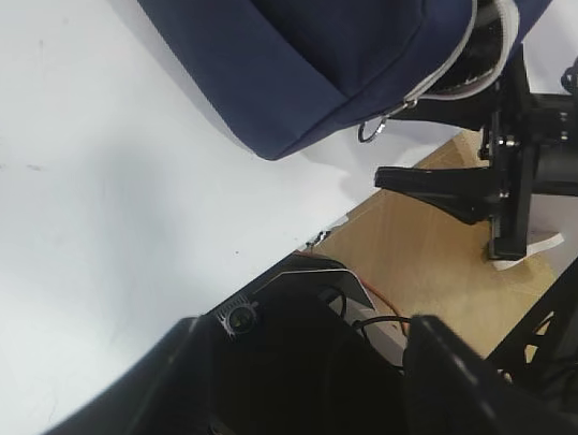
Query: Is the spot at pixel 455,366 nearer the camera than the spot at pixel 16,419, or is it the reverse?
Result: The spot at pixel 455,366
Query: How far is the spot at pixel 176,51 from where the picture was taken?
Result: Roughly 12.9 inches
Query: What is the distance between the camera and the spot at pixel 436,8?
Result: Roughly 8.2 inches
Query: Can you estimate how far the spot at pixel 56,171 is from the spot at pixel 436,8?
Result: Roughly 9.1 inches
